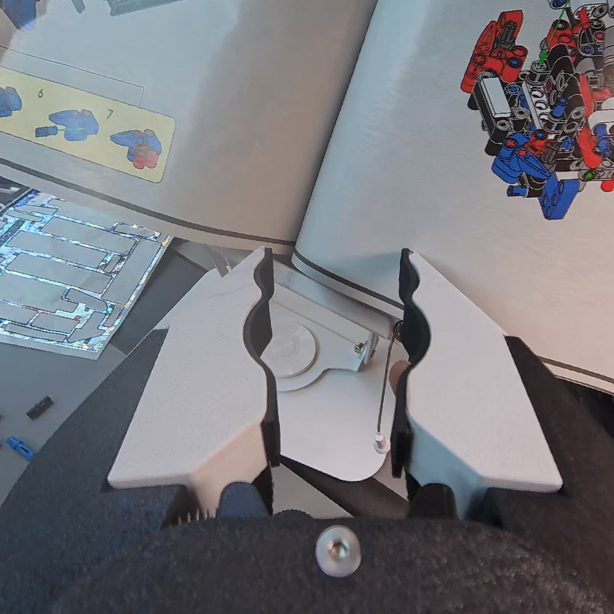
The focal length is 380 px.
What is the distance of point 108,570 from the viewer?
0.05m

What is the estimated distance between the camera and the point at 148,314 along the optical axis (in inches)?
14.64

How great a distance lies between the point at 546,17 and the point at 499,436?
13.0 centimetres

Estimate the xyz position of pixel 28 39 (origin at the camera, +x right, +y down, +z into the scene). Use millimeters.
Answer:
(-103, -101, 147)

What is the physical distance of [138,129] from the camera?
0.503ft

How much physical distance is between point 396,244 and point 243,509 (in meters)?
0.11

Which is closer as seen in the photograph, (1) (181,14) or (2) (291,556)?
(2) (291,556)

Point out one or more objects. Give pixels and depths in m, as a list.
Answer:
- holographic sticker sheet (31, 279): 0.369 m
- white stand (319, 397): 0.326 m

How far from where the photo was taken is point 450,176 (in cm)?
13.1

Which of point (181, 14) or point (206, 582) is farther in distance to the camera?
point (181, 14)

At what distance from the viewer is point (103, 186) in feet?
0.52

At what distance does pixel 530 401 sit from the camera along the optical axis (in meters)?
0.07

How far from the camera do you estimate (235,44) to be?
0.471 ft

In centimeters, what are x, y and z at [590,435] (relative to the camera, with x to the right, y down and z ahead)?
(5.2, 2.3, 6.6)

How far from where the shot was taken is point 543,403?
7.2 centimetres

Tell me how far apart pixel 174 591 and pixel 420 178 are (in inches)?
5.17

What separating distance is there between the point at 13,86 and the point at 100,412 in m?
0.14
